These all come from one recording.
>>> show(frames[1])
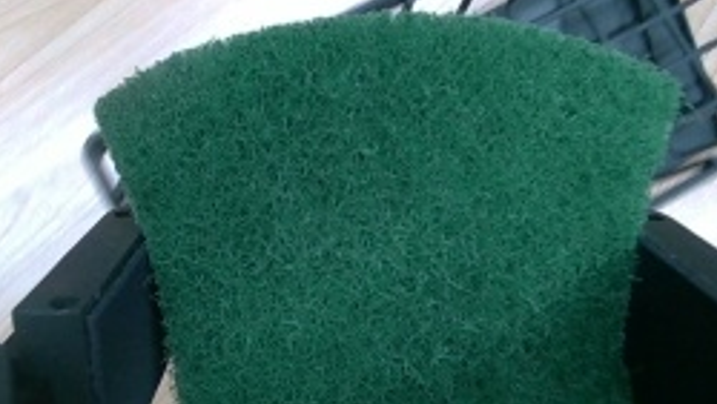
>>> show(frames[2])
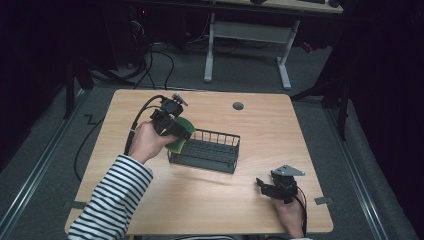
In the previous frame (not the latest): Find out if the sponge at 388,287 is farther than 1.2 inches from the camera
Yes

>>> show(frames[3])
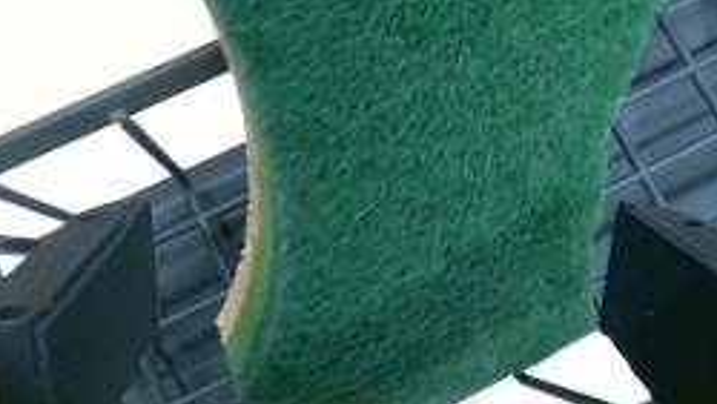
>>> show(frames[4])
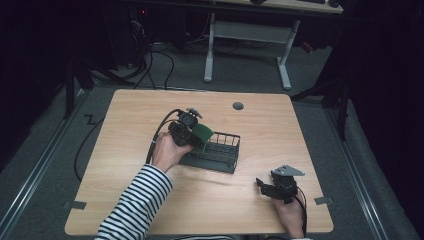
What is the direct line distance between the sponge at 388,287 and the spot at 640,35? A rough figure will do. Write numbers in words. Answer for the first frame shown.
Nine inches

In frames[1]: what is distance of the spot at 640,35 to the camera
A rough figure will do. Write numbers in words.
Ten inches

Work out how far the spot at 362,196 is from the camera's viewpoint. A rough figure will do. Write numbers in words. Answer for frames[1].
Three inches

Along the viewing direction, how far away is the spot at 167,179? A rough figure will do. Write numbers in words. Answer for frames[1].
Three inches

